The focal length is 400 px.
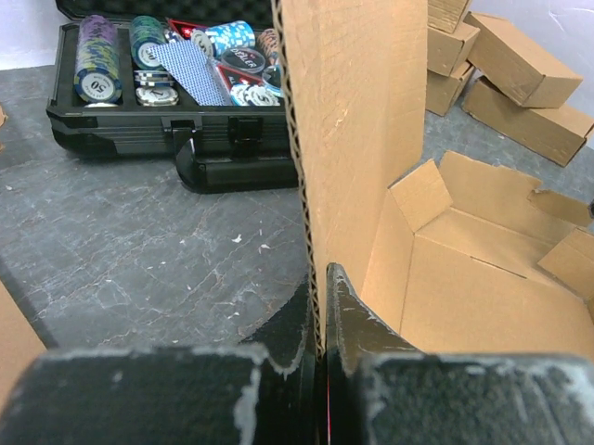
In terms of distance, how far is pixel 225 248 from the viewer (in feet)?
1.154

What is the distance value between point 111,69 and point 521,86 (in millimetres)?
512

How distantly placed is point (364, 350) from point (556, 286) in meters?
0.389

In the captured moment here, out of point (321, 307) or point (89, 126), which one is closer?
point (321, 307)

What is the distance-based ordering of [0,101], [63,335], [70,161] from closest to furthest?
[63,335] → [70,161] → [0,101]

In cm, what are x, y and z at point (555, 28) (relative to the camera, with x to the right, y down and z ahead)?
(43.8, -33.0, 64.0)

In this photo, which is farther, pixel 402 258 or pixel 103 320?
pixel 402 258

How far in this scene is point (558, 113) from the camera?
56.4 cm

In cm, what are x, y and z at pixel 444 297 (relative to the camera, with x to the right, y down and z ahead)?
(13.1, 6.6, 34.6)

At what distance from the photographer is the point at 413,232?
404 millimetres

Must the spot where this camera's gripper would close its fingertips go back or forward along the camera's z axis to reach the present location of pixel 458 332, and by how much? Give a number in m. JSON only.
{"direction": "forward", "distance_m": 0.172}

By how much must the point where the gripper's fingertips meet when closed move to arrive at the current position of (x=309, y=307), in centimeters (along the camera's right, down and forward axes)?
(-0.7, 0.2, -4.7)

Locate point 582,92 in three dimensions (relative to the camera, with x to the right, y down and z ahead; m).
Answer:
(0.486, -0.223, 0.641)

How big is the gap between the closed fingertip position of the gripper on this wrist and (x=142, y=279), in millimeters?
213

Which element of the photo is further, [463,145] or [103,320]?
[463,145]

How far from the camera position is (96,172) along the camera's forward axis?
0.391m

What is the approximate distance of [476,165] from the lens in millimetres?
397

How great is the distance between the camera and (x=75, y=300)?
0.975 feet

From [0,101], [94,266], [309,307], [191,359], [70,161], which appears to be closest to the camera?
[191,359]

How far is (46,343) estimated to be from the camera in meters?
0.274

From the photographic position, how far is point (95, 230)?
344 millimetres

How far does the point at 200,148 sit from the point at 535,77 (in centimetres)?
45.1

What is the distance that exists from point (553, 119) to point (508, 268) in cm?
30.3

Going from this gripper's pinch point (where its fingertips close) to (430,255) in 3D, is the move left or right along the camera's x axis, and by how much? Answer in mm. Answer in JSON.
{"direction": "right", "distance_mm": 120}

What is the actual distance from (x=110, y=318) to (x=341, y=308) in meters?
0.242

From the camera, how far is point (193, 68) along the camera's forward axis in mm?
428

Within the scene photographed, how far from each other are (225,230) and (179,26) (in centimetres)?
29.5
